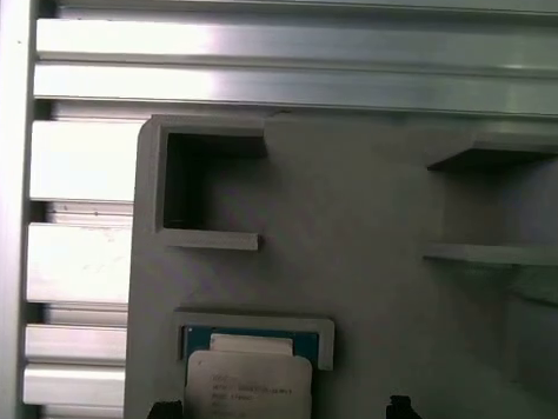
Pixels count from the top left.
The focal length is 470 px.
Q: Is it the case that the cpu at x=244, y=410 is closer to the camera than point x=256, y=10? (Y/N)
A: Y.
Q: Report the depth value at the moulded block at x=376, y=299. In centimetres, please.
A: Around 17.4 centimetres.
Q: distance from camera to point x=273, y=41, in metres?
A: Roughly 0.185 metres from the viewpoint.
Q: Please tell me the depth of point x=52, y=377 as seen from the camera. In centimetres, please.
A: Looks like 17.5 centimetres.
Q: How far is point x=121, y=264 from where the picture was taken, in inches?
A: About 7.0 inches.
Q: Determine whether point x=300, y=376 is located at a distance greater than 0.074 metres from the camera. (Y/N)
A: Y.
